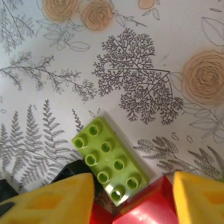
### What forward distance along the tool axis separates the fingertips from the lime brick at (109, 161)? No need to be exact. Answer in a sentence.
The lime brick at (109, 161) lies ahead of the gripper tips, along the gripper axis, by 0.04 m.

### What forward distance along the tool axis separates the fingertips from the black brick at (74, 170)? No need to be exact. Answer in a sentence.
The black brick at (74, 170) lies ahead of the gripper tips, along the gripper axis, by 0.03 m.

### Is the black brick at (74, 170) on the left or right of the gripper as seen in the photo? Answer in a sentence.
Aligning the TCP with the black brick at (74, 170) requires a shift to the left.

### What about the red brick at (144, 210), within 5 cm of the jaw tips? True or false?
true

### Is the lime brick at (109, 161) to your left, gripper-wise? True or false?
true

